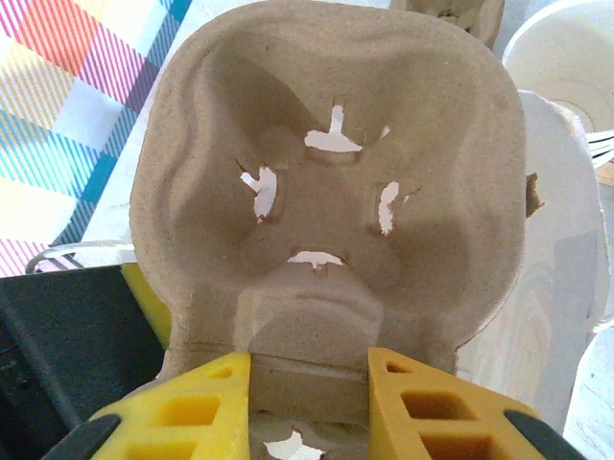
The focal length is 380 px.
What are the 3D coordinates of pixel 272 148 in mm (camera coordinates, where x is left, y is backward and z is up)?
(11, -138, 30)

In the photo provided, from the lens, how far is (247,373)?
7.8cm

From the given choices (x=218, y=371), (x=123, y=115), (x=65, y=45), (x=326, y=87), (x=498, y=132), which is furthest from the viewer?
(x=123, y=115)

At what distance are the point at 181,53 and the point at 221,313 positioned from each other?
75 millimetres

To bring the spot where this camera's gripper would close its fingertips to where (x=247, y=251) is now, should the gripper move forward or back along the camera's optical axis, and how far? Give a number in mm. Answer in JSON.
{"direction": "forward", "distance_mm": 37}

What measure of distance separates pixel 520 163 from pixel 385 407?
7.2 centimetres

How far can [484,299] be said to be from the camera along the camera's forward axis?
91 mm

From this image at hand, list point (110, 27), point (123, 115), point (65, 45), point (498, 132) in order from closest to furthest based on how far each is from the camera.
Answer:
point (498, 132) → point (65, 45) → point (110, 27) → point (123, 115)

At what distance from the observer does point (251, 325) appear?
0.307 feet

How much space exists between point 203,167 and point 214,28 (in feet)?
0.139

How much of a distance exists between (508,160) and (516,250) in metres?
0.024

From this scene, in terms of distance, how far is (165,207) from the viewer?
100 mm

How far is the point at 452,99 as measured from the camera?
11.2 cm

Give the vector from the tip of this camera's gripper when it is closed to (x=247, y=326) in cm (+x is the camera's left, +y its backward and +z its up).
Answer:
(1.5, -0.1, 1.1)

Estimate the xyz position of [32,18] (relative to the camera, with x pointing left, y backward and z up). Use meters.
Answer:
(0.347, -0.480, 0.273)

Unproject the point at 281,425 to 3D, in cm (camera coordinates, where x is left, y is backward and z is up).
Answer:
(0.5, -9.4, -4.8)

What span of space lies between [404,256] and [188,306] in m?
0.073

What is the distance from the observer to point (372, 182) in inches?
5.51

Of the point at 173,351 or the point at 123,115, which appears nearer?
the point at 173,351

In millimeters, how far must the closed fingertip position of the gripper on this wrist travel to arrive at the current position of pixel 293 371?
5

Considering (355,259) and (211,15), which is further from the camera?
(211,15)

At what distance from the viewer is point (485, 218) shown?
9.7 cm

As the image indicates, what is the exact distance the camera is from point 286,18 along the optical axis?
4.37 inches

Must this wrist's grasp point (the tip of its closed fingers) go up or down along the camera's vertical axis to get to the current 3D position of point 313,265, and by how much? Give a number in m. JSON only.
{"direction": "up", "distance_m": 0.024}

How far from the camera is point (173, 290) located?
0.310 ft

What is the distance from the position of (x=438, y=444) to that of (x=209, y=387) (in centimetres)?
4.2

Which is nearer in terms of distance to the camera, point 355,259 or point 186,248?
point 186,248
